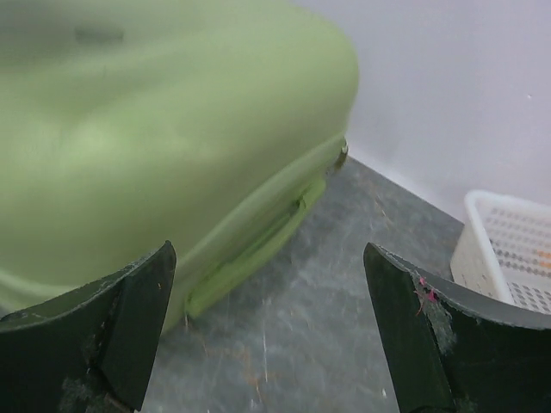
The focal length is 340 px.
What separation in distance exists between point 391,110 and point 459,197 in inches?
7.06

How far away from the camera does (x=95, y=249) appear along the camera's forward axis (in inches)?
6.80

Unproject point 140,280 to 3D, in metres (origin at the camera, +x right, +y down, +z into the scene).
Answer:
(-0.044, 0.024, 0.112)

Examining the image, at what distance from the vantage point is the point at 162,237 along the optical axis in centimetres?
19.1

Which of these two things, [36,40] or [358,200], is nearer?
[36,40]

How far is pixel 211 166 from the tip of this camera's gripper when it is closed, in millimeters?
76

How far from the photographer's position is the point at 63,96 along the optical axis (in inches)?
6.56

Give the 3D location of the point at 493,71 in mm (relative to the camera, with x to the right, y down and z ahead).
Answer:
(289, -179, 438)

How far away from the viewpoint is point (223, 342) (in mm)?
326

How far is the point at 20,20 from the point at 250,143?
6.11 inches

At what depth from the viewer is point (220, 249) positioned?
10.24 inches

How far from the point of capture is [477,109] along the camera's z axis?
0.470 meters

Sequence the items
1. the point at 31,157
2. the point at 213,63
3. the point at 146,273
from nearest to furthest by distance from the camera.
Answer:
the point at 146,273, the point at 31,157, the point at 213,63

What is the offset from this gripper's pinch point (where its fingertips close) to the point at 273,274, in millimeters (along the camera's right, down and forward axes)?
(1, 57, 245)

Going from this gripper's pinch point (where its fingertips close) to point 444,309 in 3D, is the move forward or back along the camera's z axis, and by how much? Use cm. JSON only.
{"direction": "back", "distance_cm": 6.7}

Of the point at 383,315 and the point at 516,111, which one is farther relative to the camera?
the point at 516,111

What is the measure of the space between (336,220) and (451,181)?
8.50 inches

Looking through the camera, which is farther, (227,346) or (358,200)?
(358,200)

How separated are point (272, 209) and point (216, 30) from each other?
0.511ft

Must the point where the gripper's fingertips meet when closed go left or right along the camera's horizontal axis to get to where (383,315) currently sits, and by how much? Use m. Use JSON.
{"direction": "right", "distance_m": 0.043}

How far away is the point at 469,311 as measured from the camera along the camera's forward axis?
77 mm

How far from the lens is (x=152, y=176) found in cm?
17.3

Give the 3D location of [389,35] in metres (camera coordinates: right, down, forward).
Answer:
(0.169, -0.251, 0.488)

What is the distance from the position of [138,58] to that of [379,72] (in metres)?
0.424

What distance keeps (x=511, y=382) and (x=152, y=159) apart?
16.3 cm

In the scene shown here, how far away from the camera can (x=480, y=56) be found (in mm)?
438

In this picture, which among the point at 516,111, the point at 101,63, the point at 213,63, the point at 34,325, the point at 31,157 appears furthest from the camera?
the point at 516,111
